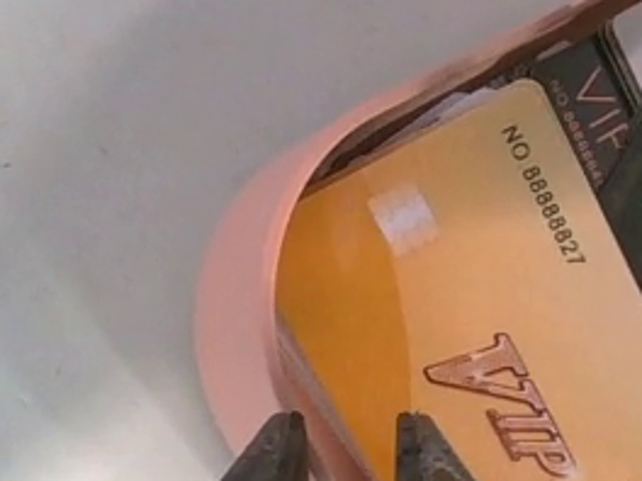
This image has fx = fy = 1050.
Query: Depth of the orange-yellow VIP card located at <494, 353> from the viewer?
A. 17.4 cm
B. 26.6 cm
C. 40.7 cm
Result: A.
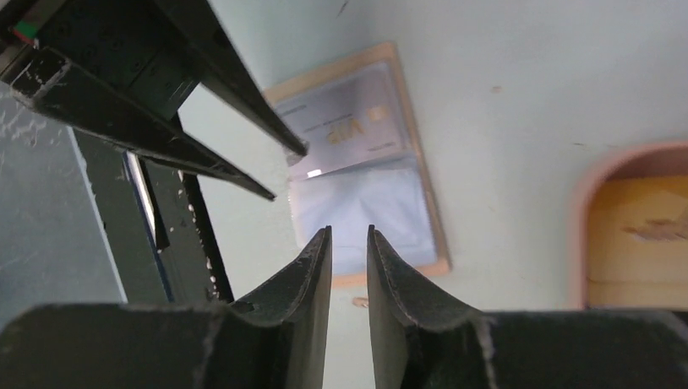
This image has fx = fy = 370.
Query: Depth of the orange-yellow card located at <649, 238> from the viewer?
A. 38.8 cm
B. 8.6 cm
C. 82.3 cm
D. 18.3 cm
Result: D.
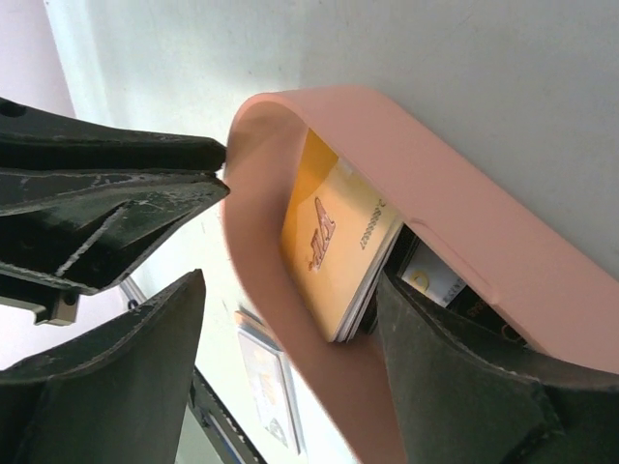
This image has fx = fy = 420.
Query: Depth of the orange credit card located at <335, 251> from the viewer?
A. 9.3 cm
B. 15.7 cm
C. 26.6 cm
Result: B.
